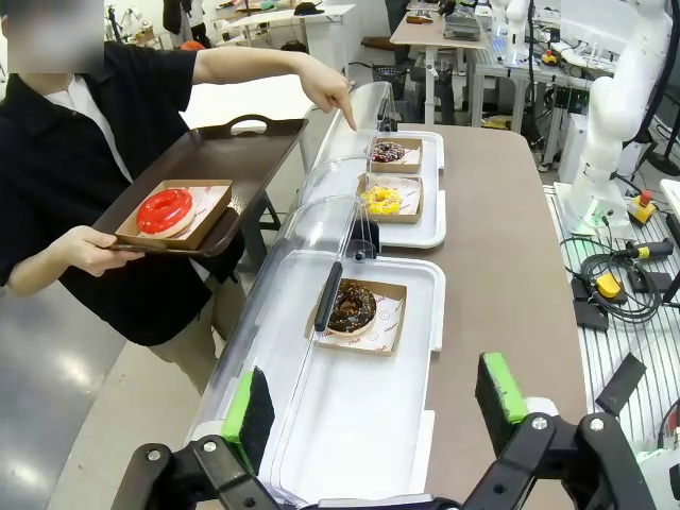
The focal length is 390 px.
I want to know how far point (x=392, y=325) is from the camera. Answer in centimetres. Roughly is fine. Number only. 61
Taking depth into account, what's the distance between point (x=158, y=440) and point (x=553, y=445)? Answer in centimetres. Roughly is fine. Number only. 165
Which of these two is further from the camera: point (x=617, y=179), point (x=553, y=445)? point (x=617, y=179)
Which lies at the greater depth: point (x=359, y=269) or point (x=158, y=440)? point (x=158, y=440)
